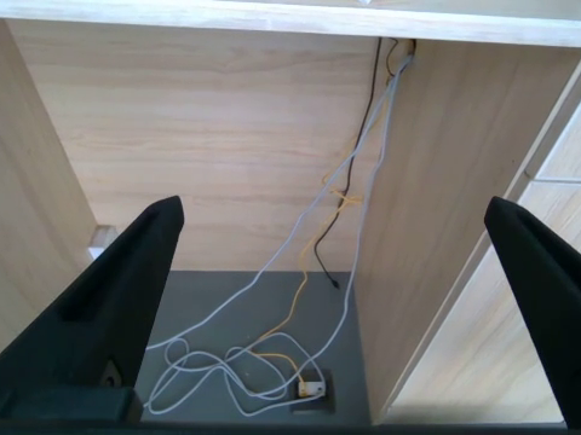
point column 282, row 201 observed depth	105.0 cm.
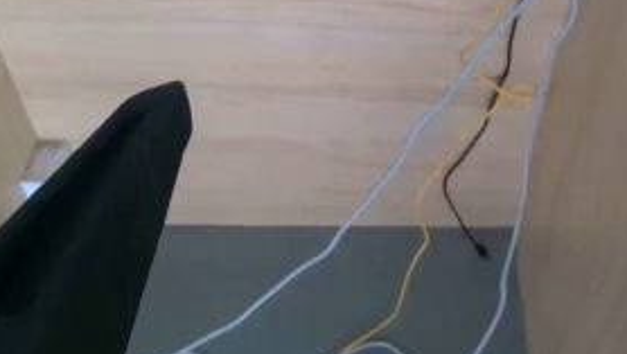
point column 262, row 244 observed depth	124.1 cm.
